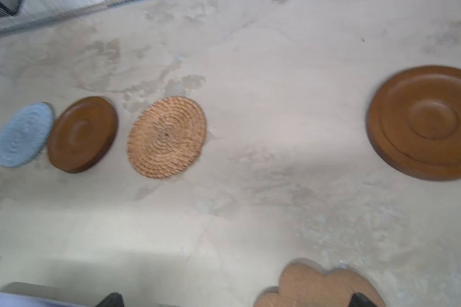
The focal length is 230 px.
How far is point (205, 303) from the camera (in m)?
0.217
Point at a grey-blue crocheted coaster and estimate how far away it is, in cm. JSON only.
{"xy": [25, 132], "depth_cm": 35.7}
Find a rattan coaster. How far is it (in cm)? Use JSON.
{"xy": [168, 132], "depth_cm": 28.9}
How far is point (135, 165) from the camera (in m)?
0.285
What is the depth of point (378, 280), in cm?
19.0
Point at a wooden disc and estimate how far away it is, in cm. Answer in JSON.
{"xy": [438, 116], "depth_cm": 21.3}
